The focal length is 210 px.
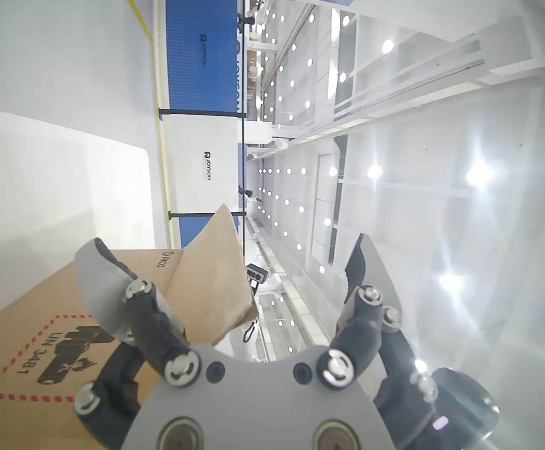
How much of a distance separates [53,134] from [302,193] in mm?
7545

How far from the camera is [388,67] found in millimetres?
3957

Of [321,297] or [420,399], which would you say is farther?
[321,297]

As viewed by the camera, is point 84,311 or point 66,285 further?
point 66,285

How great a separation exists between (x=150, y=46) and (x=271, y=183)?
20.042 ft

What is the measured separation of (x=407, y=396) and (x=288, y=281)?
25.124 feet

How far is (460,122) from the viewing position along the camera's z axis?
11.455 ft

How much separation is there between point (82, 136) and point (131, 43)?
239.3 centimetres

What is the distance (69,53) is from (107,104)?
1.529 ft

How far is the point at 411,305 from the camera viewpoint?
4.25 meters

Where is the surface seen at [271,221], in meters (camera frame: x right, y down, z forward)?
(0.459, -0.309, 8.549)

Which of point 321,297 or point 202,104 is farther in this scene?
point 321,297

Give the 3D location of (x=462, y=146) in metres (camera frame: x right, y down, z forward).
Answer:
(3.713, -1.516, 3.486)

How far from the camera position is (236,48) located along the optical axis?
2.61m

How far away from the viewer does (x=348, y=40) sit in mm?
4616

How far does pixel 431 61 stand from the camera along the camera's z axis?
3300 millimetres

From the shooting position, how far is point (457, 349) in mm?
3462

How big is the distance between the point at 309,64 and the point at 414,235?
5.21 meters

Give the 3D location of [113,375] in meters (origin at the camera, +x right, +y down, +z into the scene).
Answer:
(-0.057, 0.056, 0.073)

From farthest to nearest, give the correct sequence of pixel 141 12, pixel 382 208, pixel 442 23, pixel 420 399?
pixel 382 208, pixel 442 23, pixel 141 12, pixel 420 399

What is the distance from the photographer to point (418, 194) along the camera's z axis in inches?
164.00

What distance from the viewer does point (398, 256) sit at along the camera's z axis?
4.53 metres

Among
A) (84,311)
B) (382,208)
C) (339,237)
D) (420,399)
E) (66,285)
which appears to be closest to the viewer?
(420,399)
